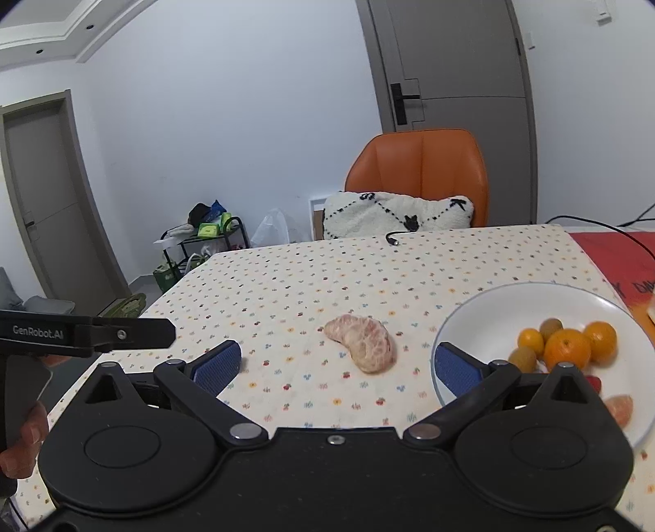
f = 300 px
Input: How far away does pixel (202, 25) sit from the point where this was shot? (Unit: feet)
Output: Approximately 4.5 ft.
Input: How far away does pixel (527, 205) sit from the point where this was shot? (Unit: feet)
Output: Approximately 5.1 ft.
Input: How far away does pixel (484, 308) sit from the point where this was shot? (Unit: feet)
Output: Approximately 0.9 ft.
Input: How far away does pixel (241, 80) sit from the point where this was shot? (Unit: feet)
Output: Approximately 5.1 ft.
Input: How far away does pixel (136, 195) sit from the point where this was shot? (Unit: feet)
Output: Approximately 7.0 ft.
